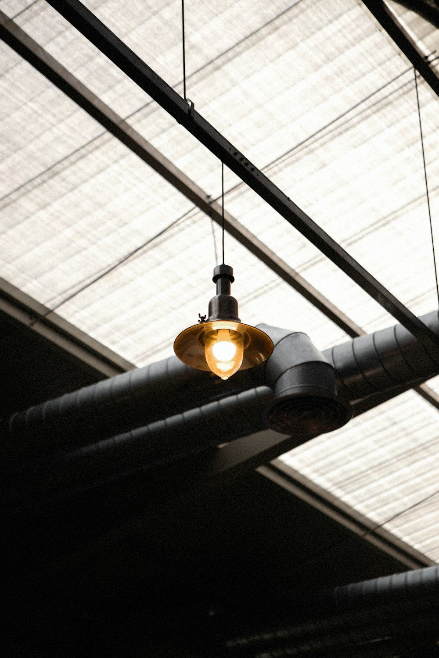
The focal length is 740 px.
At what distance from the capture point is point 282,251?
10859mm

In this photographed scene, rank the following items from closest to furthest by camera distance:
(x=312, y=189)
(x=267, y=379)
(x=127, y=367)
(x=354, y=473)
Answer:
1. (x=267, y=379)
2. (x=312, y=189)
3. (x=127, y=367)
4. (x=354, y=473)

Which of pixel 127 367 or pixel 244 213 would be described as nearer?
pixel 244 213

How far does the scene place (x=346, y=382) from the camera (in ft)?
30.6

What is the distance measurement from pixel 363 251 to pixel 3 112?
5390mm

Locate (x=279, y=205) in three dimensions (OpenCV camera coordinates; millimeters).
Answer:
(531, -1099, 6531)

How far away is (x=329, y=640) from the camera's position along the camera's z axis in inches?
680

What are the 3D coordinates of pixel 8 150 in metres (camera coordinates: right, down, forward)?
(-2.67, -2.27, 9.34)

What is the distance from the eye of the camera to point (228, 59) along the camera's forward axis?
876cm

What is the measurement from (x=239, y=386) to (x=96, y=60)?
418 cm

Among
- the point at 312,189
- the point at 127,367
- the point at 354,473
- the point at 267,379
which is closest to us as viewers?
the point at 267,379

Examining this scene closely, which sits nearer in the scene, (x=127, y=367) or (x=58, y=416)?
(x=58, y=416)

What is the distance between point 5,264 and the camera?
10.6 metres

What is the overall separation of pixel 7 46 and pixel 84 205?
2351 millimetres

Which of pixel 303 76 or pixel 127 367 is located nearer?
pixel 303 76

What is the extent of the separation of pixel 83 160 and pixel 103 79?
120 cm

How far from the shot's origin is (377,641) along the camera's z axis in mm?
18031

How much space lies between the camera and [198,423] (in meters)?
10.5

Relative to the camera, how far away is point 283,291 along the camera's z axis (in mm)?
11391

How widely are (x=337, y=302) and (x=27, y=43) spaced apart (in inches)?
235

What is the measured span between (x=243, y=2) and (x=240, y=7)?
59mm

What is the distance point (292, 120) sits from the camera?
9453 mm

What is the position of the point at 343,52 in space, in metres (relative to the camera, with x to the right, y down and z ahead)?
(1.49, -3.33, 8.88)
